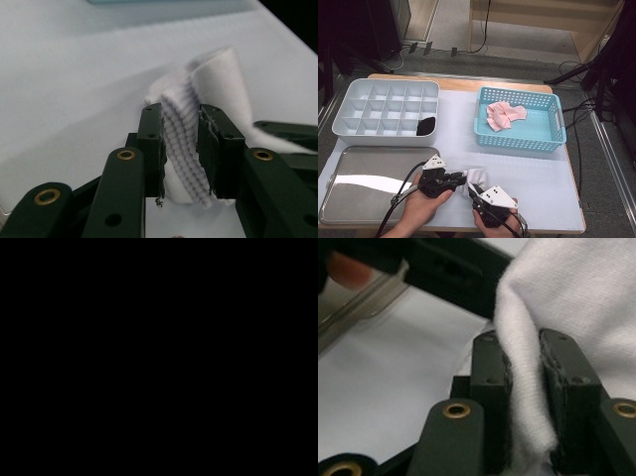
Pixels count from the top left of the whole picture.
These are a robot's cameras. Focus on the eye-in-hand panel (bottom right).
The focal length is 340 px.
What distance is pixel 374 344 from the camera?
0.169 metres

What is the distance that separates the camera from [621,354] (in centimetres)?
9.3

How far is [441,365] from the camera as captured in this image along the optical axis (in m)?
0.156

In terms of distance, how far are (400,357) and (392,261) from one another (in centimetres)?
6.0

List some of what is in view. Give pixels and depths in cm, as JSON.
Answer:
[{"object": "sock", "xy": [605, 287], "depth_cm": 9.1}]

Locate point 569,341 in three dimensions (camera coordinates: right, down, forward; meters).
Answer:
(0.024, -0.004, 0.087)

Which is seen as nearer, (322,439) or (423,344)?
(322,439)

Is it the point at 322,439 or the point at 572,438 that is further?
the point at 322,439

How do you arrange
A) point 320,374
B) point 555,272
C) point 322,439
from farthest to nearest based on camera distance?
point 320,374
point 322,439
point 555,272

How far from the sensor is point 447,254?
0.114m

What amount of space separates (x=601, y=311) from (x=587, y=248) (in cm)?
1.8

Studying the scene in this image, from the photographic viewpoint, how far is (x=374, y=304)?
0.607 ft

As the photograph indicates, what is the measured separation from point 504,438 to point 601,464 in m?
0.021

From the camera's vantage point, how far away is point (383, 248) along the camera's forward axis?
10.6cm

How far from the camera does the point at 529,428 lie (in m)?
0.075

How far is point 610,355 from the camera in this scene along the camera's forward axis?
95 mm

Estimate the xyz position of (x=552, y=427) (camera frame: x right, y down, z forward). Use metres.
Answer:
(0.017, 0.016, 0.075)

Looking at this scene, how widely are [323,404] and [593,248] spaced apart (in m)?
0.127
